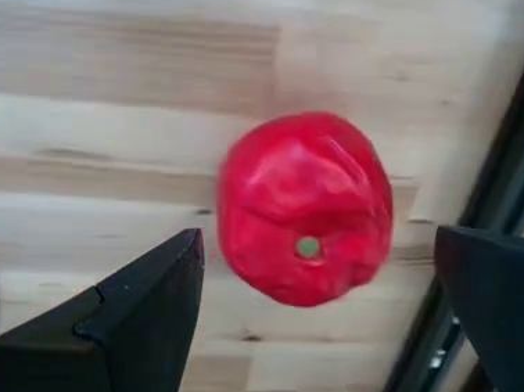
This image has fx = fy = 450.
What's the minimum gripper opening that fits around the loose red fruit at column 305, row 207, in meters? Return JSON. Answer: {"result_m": 0.057}
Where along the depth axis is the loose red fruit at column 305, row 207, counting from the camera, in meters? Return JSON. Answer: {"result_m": 0.136}
